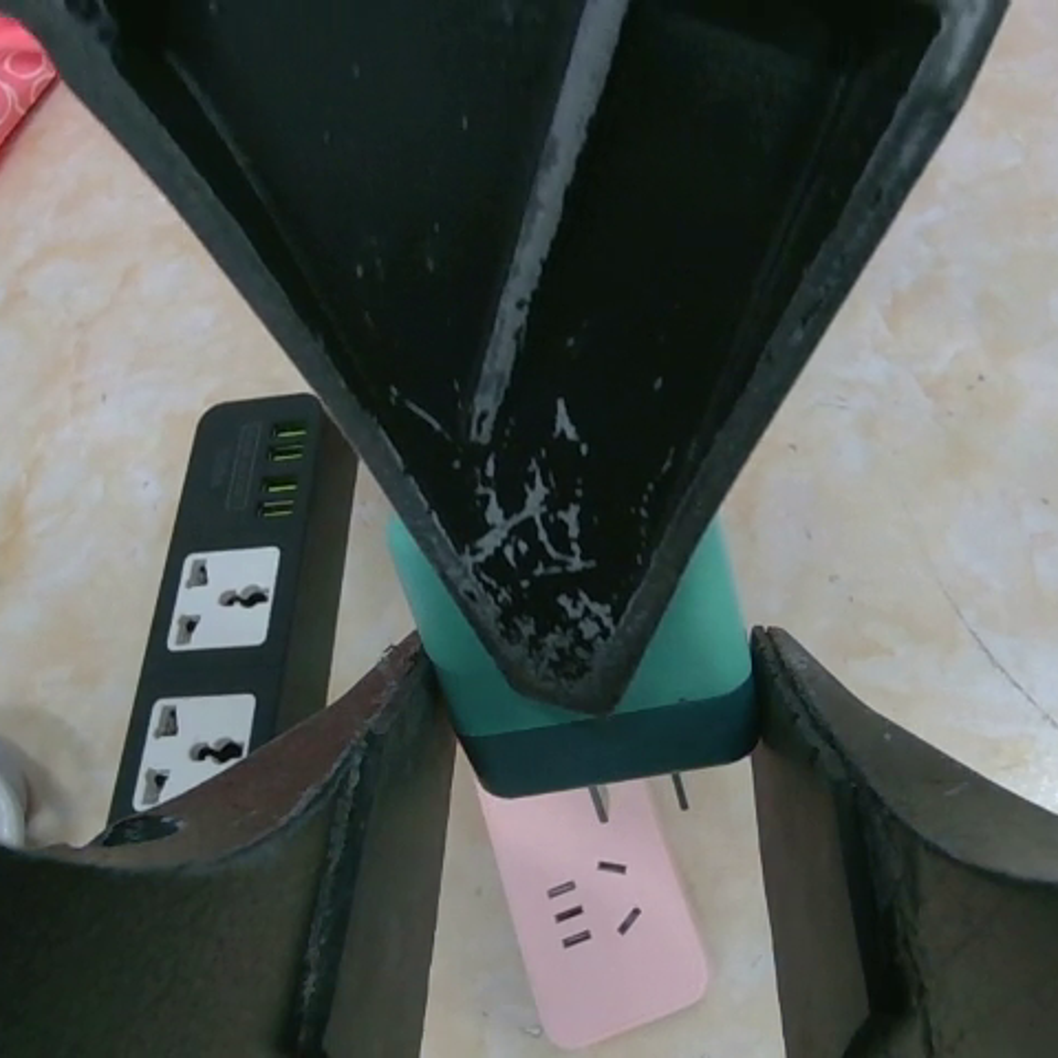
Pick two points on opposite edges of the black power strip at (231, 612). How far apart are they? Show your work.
True size ≈ 5.6 cm
Edges: (160, 597), (335, 635)
Apparent size = √((335 - 160)² + (635 - 597)²) = 179 px
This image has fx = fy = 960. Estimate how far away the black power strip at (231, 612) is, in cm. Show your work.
Distance = focal length · true size / apparent size = 960 · 5.6 / 179 = 30.0 cm
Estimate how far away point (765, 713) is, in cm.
12.6
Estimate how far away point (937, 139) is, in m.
0.065
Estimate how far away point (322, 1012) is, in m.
0.071
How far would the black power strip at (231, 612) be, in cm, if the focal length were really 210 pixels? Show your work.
Distance = focal length · true size / apparent size = 210 · 5.6 / 179 = 6.6 cm
